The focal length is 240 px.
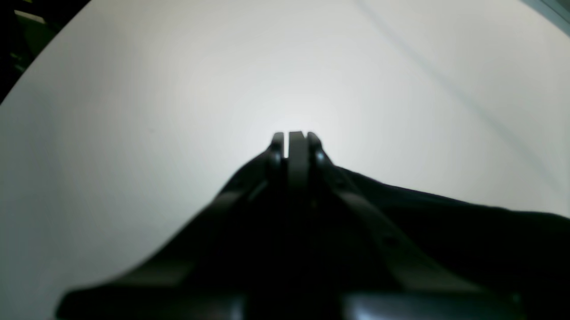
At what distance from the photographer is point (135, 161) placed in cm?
21.0

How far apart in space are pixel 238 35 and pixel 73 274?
0.903 feet

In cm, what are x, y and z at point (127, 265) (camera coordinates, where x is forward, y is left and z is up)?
(17.7, 11.9, -7.6)

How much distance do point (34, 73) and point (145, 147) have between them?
0.15 metres

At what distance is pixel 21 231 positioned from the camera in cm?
17.8

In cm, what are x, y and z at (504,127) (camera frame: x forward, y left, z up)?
(27.1, -24.3, 4.0)

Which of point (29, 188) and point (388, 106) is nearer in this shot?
point (29, 188)

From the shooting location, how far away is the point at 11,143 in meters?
0.20

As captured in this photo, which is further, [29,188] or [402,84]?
[402,84]

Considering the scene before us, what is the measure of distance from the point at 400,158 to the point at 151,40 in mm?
298

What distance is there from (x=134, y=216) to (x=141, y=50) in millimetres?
184

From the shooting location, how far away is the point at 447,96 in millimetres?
281

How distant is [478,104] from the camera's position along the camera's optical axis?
281 mm

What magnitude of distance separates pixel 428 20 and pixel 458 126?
0.567 ft

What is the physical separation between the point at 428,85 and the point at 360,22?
0.12 meters

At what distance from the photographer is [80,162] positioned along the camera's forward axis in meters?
0.20

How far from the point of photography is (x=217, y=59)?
0.27m

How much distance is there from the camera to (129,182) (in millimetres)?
202

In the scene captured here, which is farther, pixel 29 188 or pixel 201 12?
pixel 201 12

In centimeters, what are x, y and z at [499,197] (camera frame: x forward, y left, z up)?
(23.3, -20.4, -3.4)

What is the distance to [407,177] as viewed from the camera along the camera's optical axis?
231 mm
